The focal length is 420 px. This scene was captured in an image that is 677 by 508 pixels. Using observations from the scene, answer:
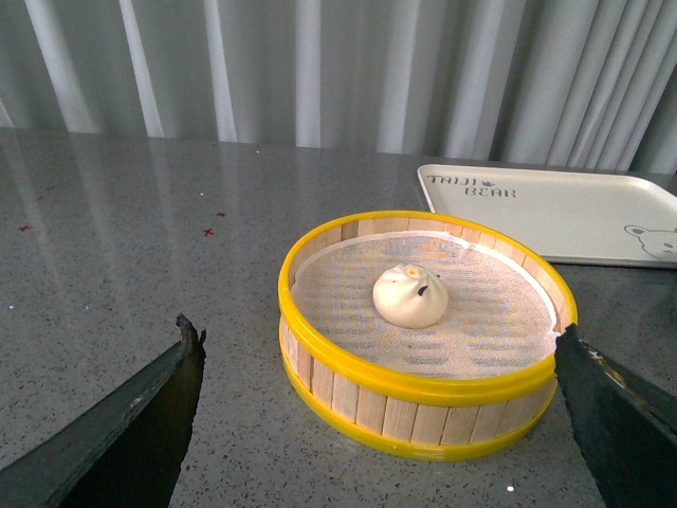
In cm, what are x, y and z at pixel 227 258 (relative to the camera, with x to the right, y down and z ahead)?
(-11.7, -0.2, 44.9)

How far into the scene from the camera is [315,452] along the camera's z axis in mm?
266

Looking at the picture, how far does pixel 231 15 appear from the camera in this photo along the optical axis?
2.147 feet

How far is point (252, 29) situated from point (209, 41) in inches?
2.81

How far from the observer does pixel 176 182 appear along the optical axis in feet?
2.015

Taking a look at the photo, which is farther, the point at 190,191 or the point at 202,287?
the point at 190,191

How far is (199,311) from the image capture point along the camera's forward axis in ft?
1.233

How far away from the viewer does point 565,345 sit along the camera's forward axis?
0.314ft

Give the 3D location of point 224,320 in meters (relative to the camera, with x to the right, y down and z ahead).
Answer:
(-0.099, 0.052, 0.368)

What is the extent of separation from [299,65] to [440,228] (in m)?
0.431

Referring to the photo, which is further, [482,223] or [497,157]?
[497,157]

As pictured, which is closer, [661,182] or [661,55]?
[661,55]

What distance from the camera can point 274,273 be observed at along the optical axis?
42.9 cm

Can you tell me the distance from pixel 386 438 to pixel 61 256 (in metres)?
0.385

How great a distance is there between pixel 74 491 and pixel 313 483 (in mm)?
217

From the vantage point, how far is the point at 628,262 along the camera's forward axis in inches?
18.38

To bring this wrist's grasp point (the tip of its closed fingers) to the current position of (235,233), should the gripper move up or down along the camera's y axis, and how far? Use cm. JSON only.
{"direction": "up", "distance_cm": 5.3}

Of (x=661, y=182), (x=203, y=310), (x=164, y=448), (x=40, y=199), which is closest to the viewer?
(x=164, y=448)

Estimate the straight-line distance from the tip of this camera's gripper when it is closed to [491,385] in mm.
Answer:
158

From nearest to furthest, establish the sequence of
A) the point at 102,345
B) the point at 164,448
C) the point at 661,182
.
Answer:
the point at 164,448 < the point at 102,345 < the point at 661,182

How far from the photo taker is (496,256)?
0.382 m

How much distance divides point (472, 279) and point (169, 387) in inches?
13.21

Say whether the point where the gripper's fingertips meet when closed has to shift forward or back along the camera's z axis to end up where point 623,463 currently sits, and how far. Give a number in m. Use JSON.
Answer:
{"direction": "back", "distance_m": 0.023}

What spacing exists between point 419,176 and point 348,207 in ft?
0.516

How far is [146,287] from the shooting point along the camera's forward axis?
0.401 m

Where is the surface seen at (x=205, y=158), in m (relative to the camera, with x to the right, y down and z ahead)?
(-0.223, -0.172, 0.709)

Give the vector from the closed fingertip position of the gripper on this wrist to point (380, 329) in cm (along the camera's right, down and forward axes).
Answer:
(2.3, 3.1, 21.9)
